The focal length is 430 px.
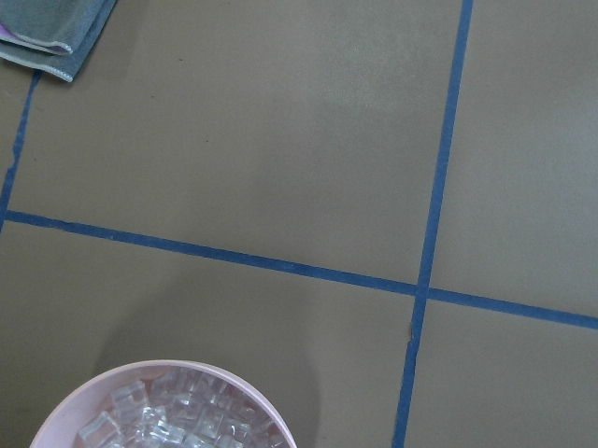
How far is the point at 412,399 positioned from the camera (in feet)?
1.232

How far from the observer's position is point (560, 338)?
0.375 meters

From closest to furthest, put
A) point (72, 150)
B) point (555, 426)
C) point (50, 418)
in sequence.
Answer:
1. point (50, 418)
2. point (555, 426)
3. point (72, 150)

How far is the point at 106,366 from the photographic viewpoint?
393mm

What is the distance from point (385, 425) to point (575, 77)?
0.362 meters

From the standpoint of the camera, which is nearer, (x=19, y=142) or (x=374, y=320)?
(x=374, y=320)

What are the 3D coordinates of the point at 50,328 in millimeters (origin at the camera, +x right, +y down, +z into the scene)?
(-231, 98, 400)

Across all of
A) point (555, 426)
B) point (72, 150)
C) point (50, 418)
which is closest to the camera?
point (50, 418)

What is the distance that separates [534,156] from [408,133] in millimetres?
116

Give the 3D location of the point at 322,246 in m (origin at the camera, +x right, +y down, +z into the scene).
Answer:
(0.021, 0.022, 0.395)

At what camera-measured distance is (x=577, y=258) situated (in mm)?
382

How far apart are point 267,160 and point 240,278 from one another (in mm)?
114

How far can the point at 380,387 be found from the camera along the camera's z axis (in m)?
0.378

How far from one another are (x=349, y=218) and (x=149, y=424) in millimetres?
236

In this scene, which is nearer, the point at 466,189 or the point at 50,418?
the point at 50,418

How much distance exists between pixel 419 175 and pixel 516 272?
0.121 meters

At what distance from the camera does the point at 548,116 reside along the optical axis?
1.305 feet

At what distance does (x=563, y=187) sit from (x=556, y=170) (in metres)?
0.017

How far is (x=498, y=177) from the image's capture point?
394mm

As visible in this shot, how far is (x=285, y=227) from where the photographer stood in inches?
15.71

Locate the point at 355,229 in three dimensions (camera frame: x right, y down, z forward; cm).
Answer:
(5.1, 0.6, 39.5)

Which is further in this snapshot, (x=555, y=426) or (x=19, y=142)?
(x=19, y=142)

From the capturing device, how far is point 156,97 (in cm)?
42.1
